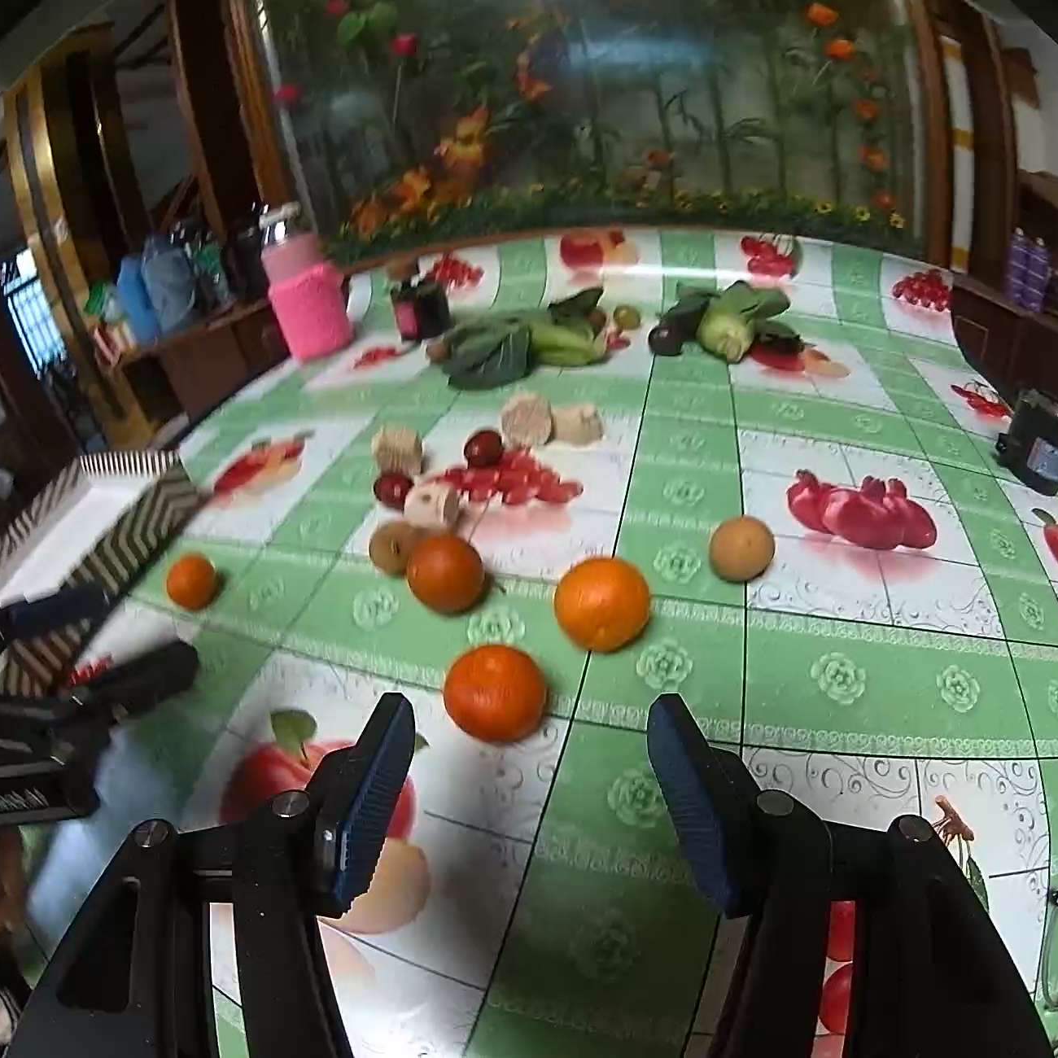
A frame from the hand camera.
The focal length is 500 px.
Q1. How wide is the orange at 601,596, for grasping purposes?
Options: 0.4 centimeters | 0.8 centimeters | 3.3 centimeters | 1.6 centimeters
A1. 3.3 centimeters

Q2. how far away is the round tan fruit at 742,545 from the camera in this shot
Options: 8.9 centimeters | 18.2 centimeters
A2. 18.2 centimeters

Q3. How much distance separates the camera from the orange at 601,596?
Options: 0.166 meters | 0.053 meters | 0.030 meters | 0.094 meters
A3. 0.166 meters

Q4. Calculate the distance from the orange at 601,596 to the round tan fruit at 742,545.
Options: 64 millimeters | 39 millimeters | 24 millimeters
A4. 64 millimeters

